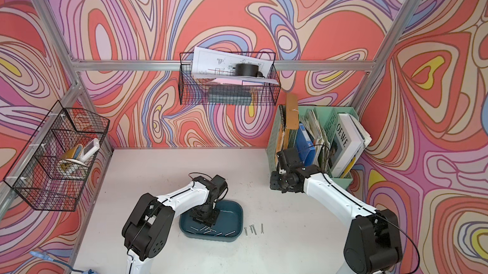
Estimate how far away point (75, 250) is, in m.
0.94
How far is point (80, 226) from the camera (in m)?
0.99
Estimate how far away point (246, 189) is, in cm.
106.1
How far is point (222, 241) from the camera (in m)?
0.90
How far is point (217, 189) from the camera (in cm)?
73.1
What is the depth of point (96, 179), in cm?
114.2
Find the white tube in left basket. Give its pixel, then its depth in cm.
(90, 149), 75.9 cm
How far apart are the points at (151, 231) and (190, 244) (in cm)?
42.0
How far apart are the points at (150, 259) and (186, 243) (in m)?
0.38
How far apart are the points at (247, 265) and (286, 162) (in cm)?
41.0
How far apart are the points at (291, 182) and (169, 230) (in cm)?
37.1
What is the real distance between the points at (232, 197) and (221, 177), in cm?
25.2
